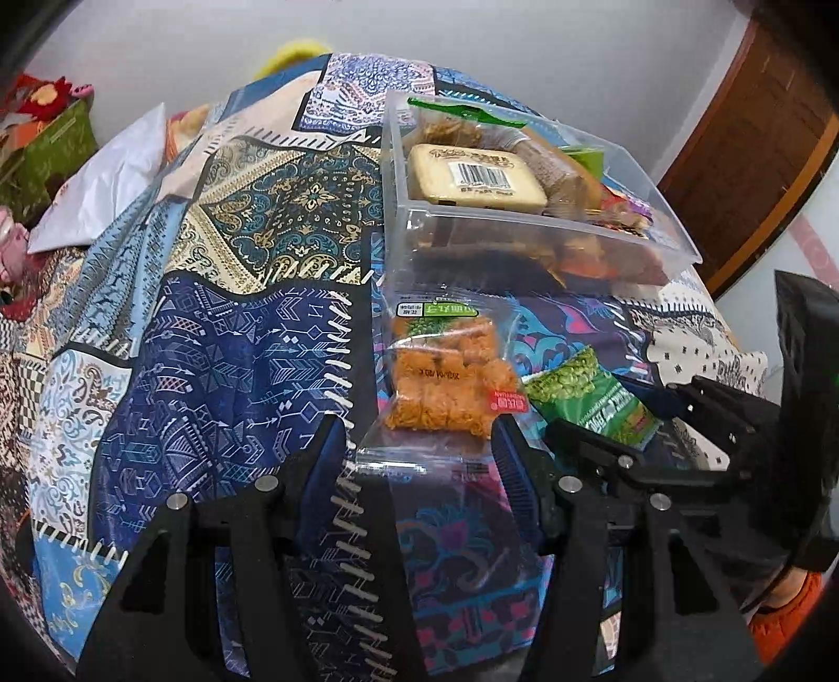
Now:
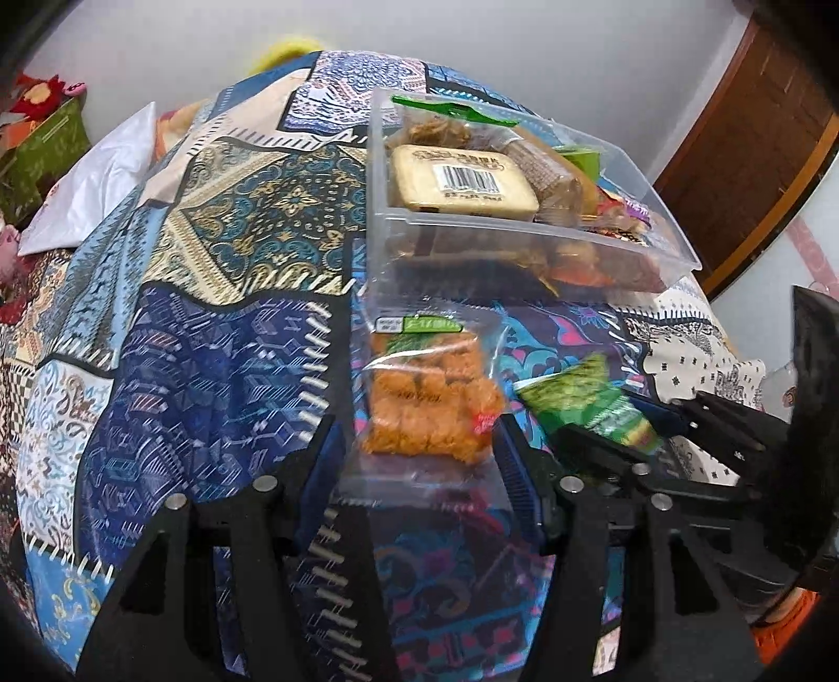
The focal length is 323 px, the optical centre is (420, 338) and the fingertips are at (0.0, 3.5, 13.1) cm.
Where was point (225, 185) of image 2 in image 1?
[244, 182]
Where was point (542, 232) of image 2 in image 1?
[550, 225]
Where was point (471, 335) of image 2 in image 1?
[486, 320]
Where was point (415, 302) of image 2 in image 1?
[432, 290]
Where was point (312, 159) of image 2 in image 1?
[328, 158]
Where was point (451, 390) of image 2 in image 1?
[468, 371]
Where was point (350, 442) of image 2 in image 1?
[370, 423]
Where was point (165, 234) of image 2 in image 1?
[187, 227]
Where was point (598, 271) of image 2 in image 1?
[603, 264]
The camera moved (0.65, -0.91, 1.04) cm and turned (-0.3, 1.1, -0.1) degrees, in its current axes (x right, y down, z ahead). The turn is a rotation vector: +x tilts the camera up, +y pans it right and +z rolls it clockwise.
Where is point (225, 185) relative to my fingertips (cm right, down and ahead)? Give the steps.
In image 1: (244, 182)
Lens distortion: too large to triangulate
Depth by eye ≈ 22.5 cm
Right of the camera ≈ -17.3 cm
Down from the camera ≈ -13.6 cm
From the fingertips = (right, down, depth) − fingertips = (-17.3, -13.6, 22.5) − (0.0, 3.5, 13.1) = (-17.3, -17.1, 9.4) cm
Is that point where the fingertips would close? no
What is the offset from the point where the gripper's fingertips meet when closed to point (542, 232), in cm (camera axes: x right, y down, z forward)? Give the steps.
In image 1: (550, 225)
Lens distortion: too large to triangulate
Depth by eye ≈ 14.6 cm
Right of the camera ≈ 6.1 cm
Down from the camera ≈ -5.3 cm
From the fingertips = (right, down, depth) − fingertips = (6.1, -5.3, 14.6) − (0.0, 3.5, 13.1) = (6.1, -8.8, 1.5) cm
Is that point where the fingertips would close? no
